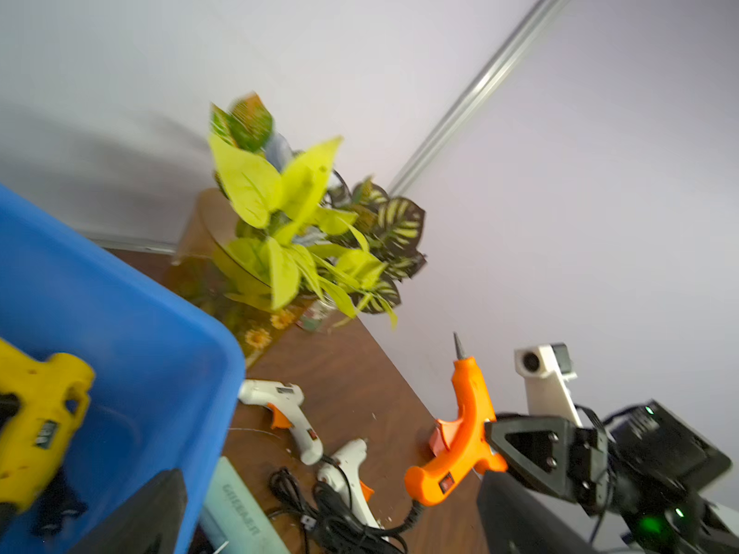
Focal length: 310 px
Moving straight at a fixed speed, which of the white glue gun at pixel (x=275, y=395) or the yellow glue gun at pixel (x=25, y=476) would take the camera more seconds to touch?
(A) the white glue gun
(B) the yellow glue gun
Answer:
A
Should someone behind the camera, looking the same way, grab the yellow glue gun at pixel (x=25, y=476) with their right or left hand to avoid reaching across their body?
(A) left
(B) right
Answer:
A
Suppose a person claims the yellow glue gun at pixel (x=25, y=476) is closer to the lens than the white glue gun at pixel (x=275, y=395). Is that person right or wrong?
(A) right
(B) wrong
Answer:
A
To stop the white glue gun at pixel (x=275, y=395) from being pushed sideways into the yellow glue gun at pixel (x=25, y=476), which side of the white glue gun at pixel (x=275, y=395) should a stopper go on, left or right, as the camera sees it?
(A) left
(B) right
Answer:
A
